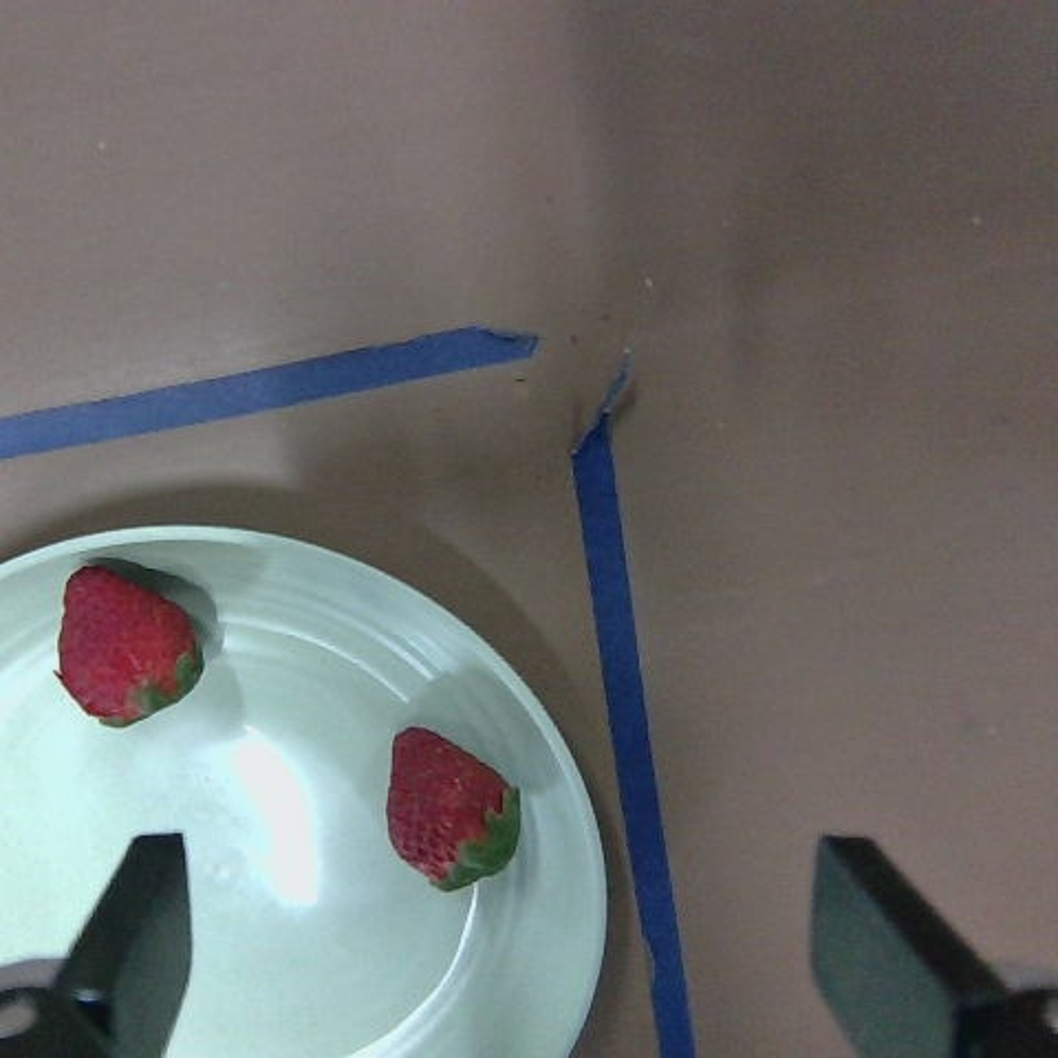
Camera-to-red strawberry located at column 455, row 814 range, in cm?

24 cm

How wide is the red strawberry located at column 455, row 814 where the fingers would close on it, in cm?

3 cm

